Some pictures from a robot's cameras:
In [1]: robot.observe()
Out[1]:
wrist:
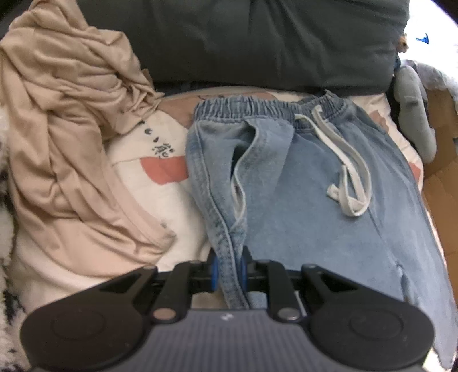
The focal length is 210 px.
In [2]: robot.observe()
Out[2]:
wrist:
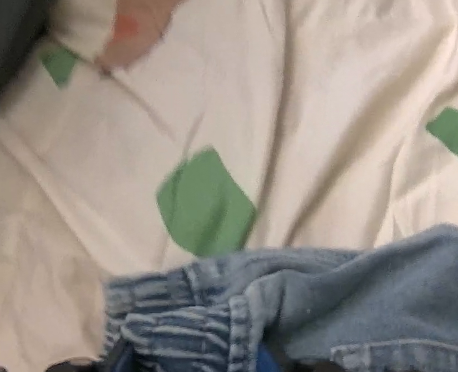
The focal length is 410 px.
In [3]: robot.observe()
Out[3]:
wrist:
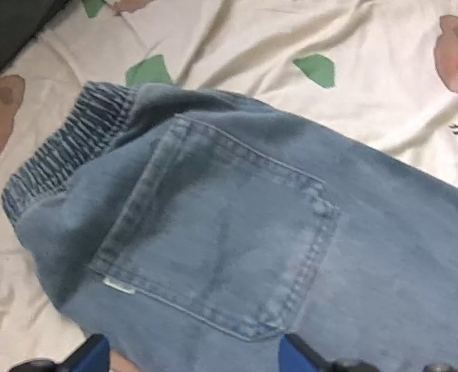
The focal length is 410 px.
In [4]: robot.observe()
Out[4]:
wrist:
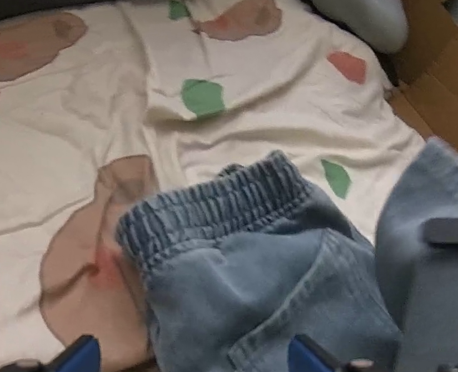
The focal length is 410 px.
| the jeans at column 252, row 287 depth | 253mm. |
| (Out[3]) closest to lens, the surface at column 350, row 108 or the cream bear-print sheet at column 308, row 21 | The surface at column 350, row 108. |
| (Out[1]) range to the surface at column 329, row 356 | 36mm. |
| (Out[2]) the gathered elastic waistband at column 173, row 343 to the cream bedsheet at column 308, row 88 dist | 147mm. |
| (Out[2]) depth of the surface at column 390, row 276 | 139mm. |
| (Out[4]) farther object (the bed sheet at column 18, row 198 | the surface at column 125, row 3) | The surface at column 125, row 3. |
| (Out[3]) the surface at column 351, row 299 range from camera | 237mm. |
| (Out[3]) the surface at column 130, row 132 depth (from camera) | 296mm. |
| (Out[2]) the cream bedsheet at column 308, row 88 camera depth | 211mm. |
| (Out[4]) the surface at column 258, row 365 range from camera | 249mm. |
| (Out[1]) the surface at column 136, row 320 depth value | 50mm. |
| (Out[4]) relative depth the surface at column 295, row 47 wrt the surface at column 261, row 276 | 285mm. |
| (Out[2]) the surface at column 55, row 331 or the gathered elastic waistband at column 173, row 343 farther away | The surface at column 55, row 331. |
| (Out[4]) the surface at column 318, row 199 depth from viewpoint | 325mm. |
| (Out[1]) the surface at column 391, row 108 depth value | 386mm. |
